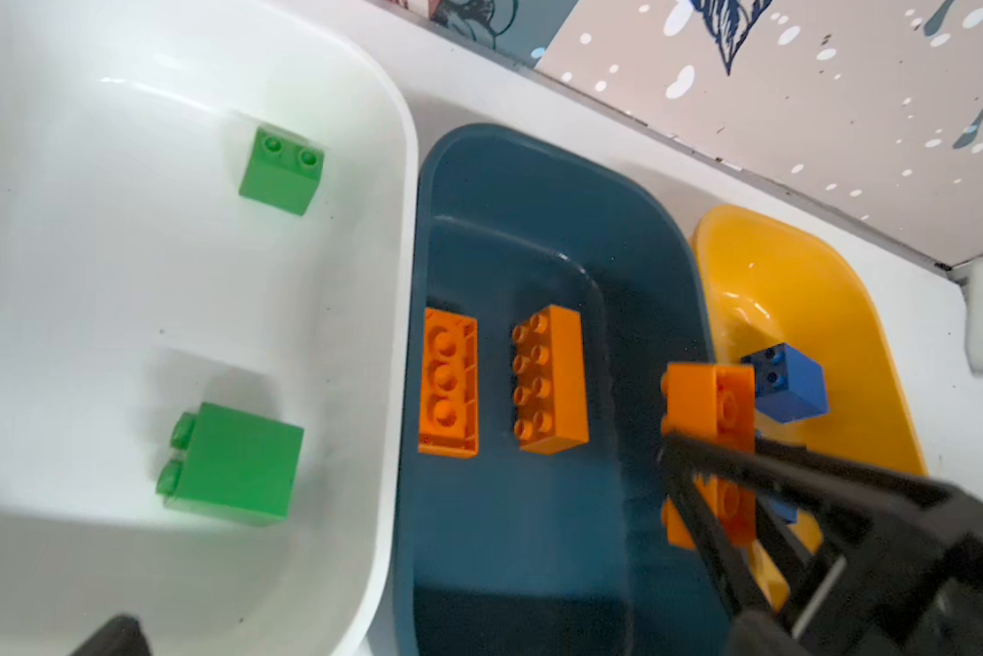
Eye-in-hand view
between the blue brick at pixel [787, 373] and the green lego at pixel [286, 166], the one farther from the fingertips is the blue brick.
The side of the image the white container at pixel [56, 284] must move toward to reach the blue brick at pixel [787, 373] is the right.
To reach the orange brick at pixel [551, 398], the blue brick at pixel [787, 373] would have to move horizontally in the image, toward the left.
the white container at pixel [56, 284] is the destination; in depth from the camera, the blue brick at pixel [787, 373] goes closer
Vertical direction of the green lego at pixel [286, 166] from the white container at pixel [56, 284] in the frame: up
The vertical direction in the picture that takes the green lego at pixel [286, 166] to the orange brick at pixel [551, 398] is down.
